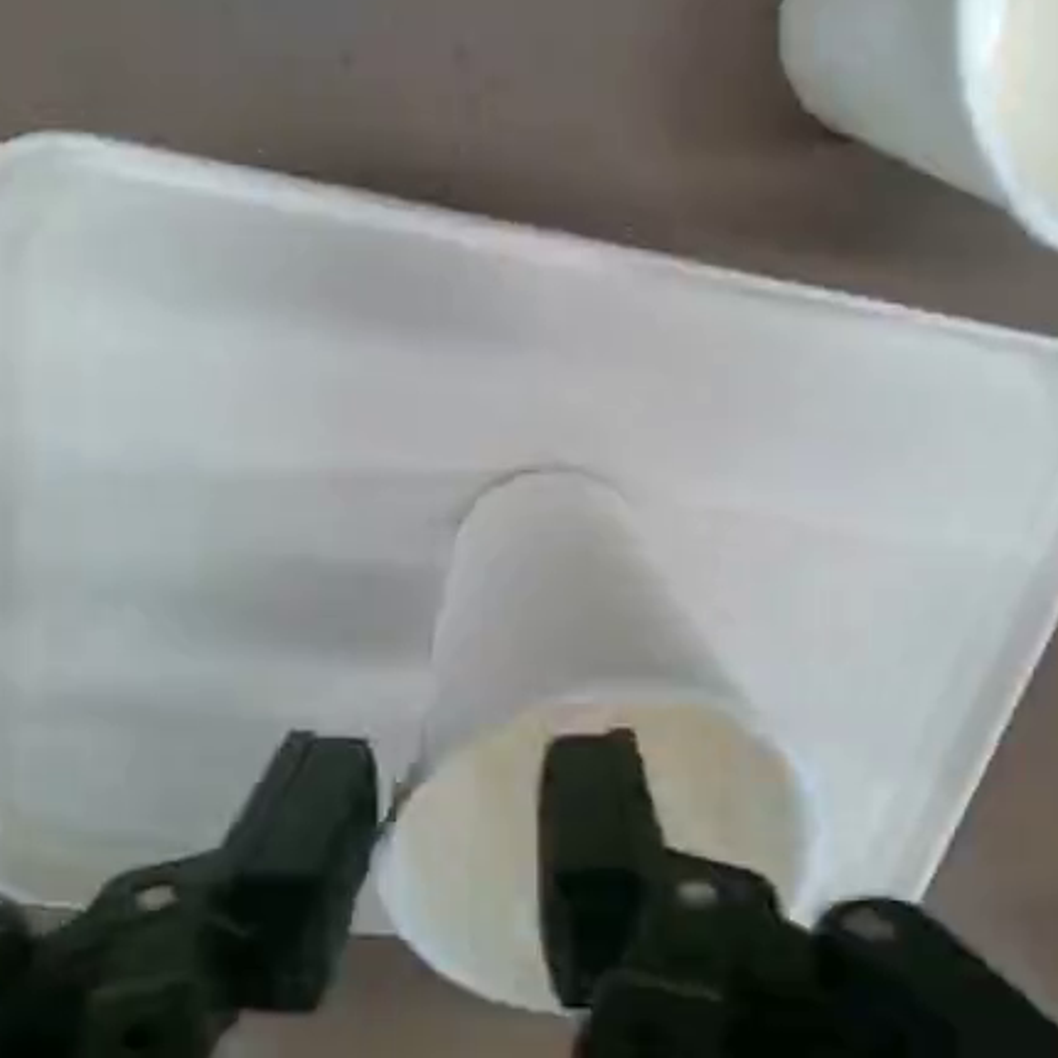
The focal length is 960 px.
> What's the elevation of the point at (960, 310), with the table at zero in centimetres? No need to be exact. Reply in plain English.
Its height is 0 cm.
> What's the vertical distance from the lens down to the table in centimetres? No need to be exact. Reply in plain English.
The camera is at 23 cm.
